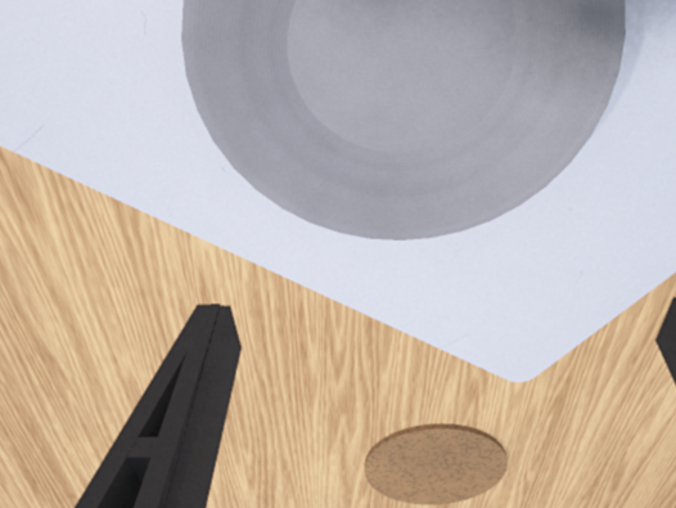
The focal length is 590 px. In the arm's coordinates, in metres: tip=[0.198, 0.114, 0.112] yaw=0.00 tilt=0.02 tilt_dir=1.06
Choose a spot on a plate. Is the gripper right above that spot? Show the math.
Plate: pixel (402, 62)
Spot straight below the gripper: (407, 16)
Gap right in the image ≈ -0.001 m
Gap up in the image ≈ -0.018 m
Image right, in the arm's axes = (cos(yaw), sin(yaw)) = (cos(0.00), sin(0.00)) = (1.000, 0.000)
Image up, in the arm's axes = (-sin(yaw), cos(yaw)) = (0.000, 1.000)
Move = gap right × image right + gap up × image up = -0.001 × (1.000, 0.000) + (-0.018) × (0.000, 1.000) = (-0.001, -0.018) m
Goal = tip + move = (0.198, 0.114) + (-0.001, -0.018) = (0.197, 0.096) m
Length of the move = √((-0.001)² + (-0.018)²) = 0.018 m
Lined up (within 0.02 m)? 0.018 < 0.02, so yes
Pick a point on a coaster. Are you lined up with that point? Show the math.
Coaster: pixel (436, 463)
Spot straight below the gripper: (407, 16)
Gap right in the image ≈ 0.022 m
Gap up in the image ≈ -0.309 m
Image right, in the arm's axes = (cos(yaw), sin(yaw)) = (cos(0.00), sin(0.00)) = (1.000, 0.000)
Image up, in the arm's axes = (-sin(yaw), cos(yaw)) = (0.000, 1.000)
Move = gap right × image right + gap up × image up = 0.022 × (1.000, 0.000) + (-0.309) × (0.000, 1.000) = (0.022, -0.309) m
Goal = tip + move = (0.198, 0.114) + (0.022, -0.309) = (0.220, -0.195) m
Length of the move = √(0.022² + (-0.309)²) = 0.310 m
Lined up (within 0.02 m)? 0.310 ≥ 0.02, so no
